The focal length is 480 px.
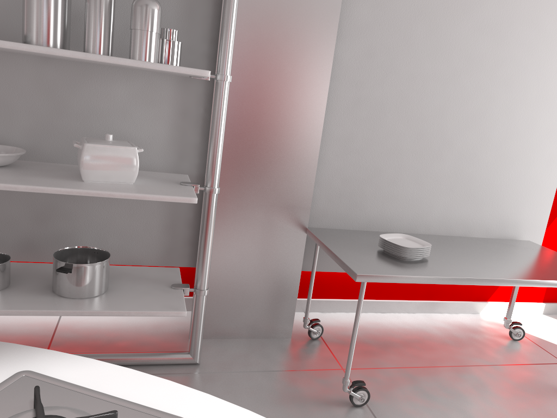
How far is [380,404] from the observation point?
233cm

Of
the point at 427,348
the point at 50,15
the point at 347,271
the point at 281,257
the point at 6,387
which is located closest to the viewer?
the point at 6,387

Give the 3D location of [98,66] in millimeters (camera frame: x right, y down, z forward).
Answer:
(-860, -678, 2300)

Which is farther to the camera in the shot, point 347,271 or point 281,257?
point 281,257

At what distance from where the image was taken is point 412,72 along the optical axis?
271 cm

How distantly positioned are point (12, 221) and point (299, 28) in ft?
5.63

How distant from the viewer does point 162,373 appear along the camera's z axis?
7.68 feet

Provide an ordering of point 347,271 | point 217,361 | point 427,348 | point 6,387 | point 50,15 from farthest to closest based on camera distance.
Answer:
point 427,348 → point 217,361 → point 347,271 → point 50,15 → point 6,387

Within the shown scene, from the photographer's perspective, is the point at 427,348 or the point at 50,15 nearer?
the point at 50,15

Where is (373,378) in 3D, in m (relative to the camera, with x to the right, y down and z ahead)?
(0.50, 0.90, 2.55)

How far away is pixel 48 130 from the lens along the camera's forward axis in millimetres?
2314

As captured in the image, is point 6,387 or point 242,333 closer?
point 6,387

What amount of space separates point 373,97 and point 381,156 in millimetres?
342

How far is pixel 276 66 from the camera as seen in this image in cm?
244

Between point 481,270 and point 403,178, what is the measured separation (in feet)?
2.45

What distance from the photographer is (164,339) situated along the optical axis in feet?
8.72

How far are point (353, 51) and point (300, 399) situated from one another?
70.8 inches

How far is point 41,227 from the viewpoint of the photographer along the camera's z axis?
2.41 metres

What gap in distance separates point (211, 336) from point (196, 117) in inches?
47.8

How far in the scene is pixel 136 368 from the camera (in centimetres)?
235

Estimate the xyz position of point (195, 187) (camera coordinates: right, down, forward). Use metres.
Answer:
(-0.38, -0.10, 2.22)

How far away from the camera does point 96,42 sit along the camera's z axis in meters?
1.86

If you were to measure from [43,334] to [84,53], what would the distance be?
155 centimetres
